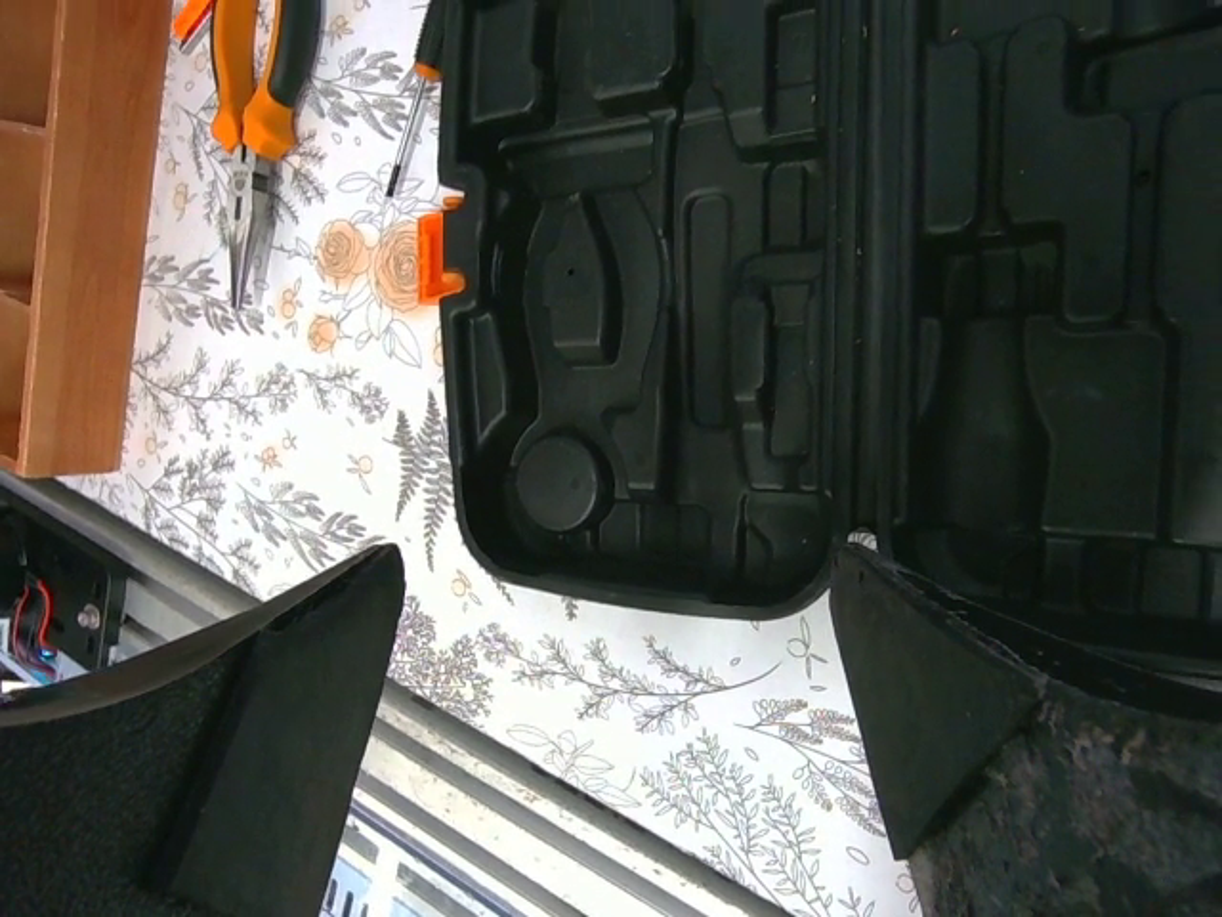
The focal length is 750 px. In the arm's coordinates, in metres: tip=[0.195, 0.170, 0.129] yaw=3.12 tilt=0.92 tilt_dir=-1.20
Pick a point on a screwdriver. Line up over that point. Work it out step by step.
Screwdriver: pixel (426, 67)
Where the gripper would land: (772, 507)
Error right in the image ≈ -0.143 m
Error up in the image ≈ 0.174 m
Image right, in the arm's axes = (cos(yaw), sin(yaw)) = (cos(3.12), sin(3.12)) = (-1.000, 0.022)
Image up, in the arm's axes = (-sin(yaw), cos(yaw)) = (-0.022, -1.000)
Move = error right × image right + error up × image up = -0.143 × (-1.000, 0.022) + 0.174 × (-0.022, -1.000) = (0.139, -0.177) m
Target = tip + move = (0.195, 0.170) + (0.139, -0.177) = (0.334, -0.007) m
Length of the move = √(0.139² + (-0.177)²) = 0.225 m
Already lined up (within 0.02 m)? 0.225 ≥ 0.02, so no
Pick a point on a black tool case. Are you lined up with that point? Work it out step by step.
Black tool case: pixel (825, 272)
Where the gripper would land: (772, 507)
Error right in the image ≈ 0.021 m
Error up in the image ≈ 0.071 m
Image right, in the arm's axes = (cos(yaw), sin(yaw)) = (cos(3.12), sin(3.12)) = (-1.000, 0.022)
Image up, in the arm's axes = (-sin(yaw), cos(yaw)) = (-0.022, -1.000)
Move = error right × image right + error up × image up = 0.021 × (-1.000, 0.022) + 0.071 × (-0.022, -1.000) = (-0.023, -0.071) m
Target = tip + move = (0.195, 0.170) + (-0.023, -0.071) = (0.172, 0.099) m
Length of the move = √((-0.023)² + (-0.071)²) = 0.075 m
Lined up (within 0.02 m)? 0.075 ≥ 0.02, so no
